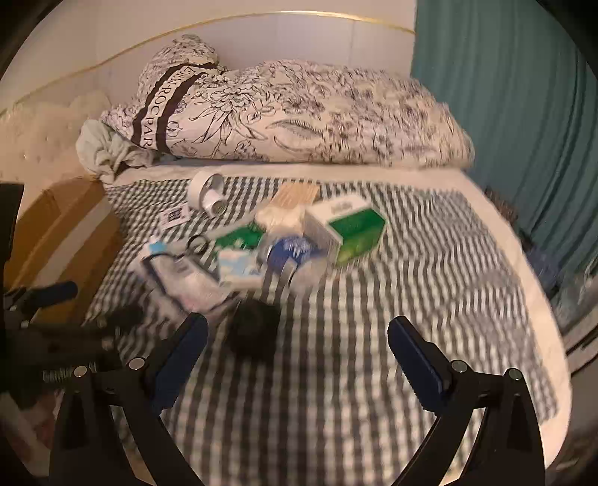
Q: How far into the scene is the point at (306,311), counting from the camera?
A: 272mm.
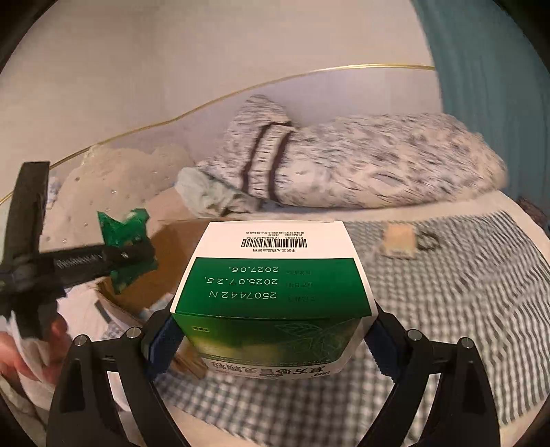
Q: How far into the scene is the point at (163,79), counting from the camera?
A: 1342mm.
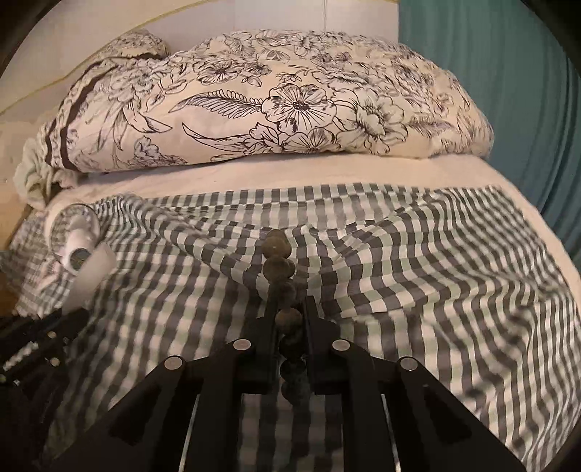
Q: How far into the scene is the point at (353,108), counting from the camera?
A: 273mm.
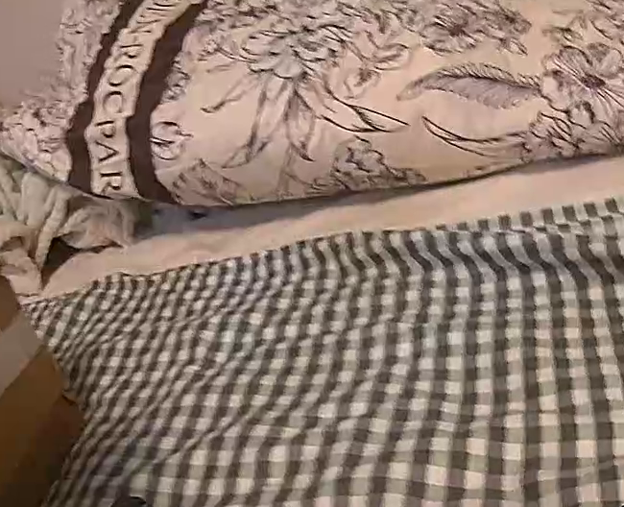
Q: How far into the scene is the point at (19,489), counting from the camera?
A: 345mm.
